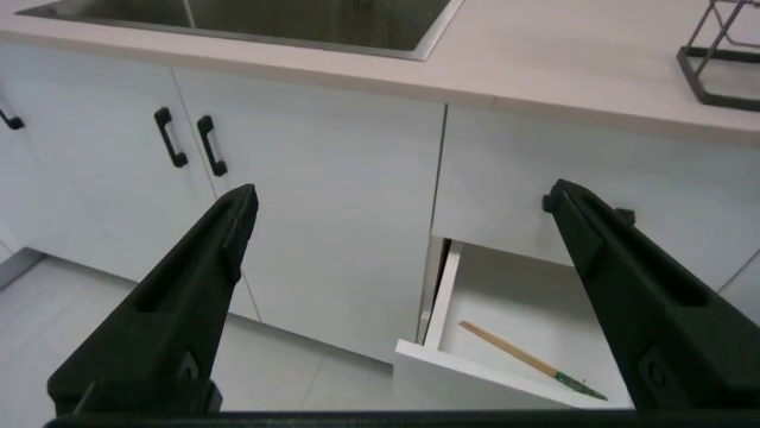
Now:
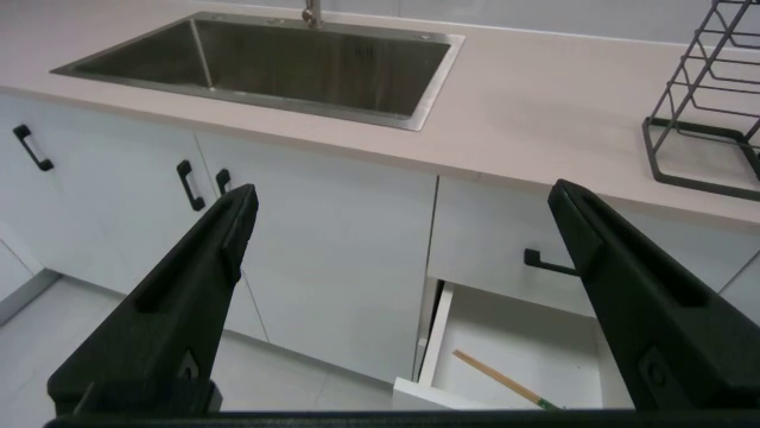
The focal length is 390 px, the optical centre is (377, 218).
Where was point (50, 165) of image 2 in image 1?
[20, 124]
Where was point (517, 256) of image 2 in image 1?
[533, 204]
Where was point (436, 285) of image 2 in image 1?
[442, 246]
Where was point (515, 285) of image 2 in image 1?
[531, 242]
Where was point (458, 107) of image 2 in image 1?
[468, 42]
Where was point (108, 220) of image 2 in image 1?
[87, 186]
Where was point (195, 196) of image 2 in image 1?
[176, 151]
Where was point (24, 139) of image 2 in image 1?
out of view
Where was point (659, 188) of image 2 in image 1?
[706, 111]
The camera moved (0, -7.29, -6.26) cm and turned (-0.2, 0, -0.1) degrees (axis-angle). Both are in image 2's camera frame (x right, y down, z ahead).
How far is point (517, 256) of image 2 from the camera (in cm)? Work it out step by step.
Same point in image 1: (533, 204)
Lens distortion: small
With the camera's turn undone = (533, 204) rotated by (0.2, 0, 0.1) degrees = (533, 203)
Disparity in y = 203 - 256 = -53 px
Pixels from centre = 203 - 218 = -15 px
Depth = (focal length × move down - pixels from centre × move ahead) / disparity = (390 × (-7.29) - (-15) × (-6.26)) / (-53) = (-2843.1 - 93.9) / (-53) = -2937 / (-53) = 55.4 cm
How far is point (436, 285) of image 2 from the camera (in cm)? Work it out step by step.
Same point in image 1: (442, 246)
Lens distortion: small
With the camera's turn undone = (442, 246) rotated by (0.2, 0, 0.1) degrees = (442, 245)
Disparity in y = 245 - 285 = -40 px
Pixels from centre = 245 - 218 = 27 px
Depth = (focal length × move down - pixels from centre × move ahead) / disparity = (390 × (-7.29) - 27 × (-6.26)) / (-40) = (-2843.1 - (-169.02)) / (-40) = -2674.08 / (-40) = 66.9 cm
